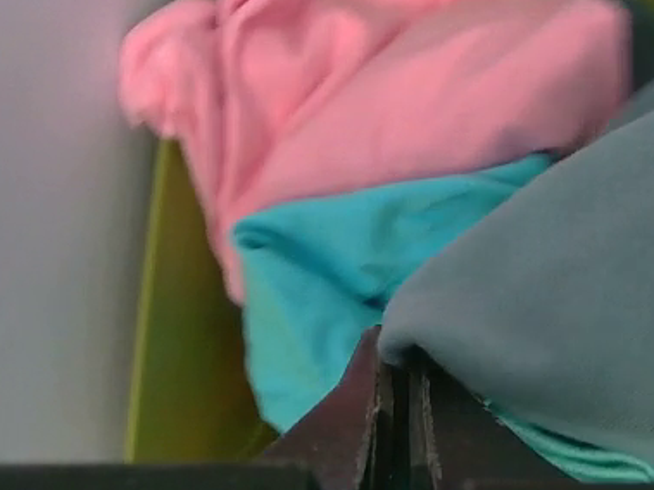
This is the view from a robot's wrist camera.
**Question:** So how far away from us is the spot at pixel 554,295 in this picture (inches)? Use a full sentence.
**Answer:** The estimated depth of the spot at pixel 554,295 from the camera is 4.4 in.

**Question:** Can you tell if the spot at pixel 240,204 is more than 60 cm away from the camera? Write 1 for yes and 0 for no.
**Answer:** 0

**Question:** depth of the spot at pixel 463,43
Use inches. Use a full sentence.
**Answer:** The spot at pixel 463,43 is at a depth of 11.5 in.

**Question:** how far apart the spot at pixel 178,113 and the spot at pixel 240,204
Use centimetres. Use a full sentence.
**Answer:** Taking depth into account, the spot at pixel 178,113 and the spot at pixel 240,204 are 5.0 cm apart.

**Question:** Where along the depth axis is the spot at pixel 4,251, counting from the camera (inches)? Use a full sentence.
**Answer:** The estimated depth of the spot at pixel 4,251 from the camera is 10.5 in.

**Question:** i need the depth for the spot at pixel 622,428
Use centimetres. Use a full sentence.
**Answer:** The spot at pixel 622,428 is at a depth of 10.6 cm.

